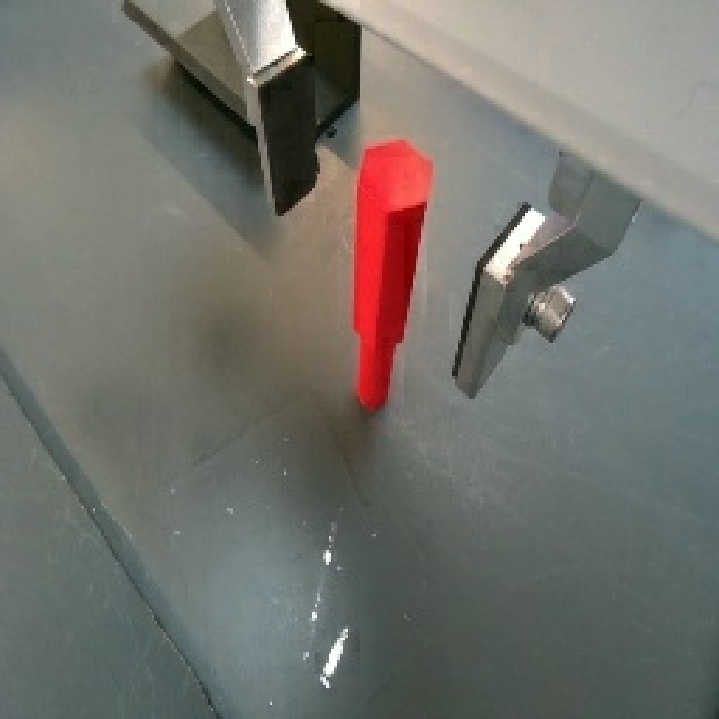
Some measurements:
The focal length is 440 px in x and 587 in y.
For this image, is the camera closer to pixel [664, 495] or not, when compared with pixel [108, 577]? Answer yes or no.
no

Work out how far pixel [453, 411] is from the camera's viewpoint.
205 mm

Tell me if pixel [181, 231] is beyond 400 mm from the camera. Answer yes or no.
no

distance camera pixel [94, 369]
209 mm

Say the depth of pixel [557, 57].
64 mm

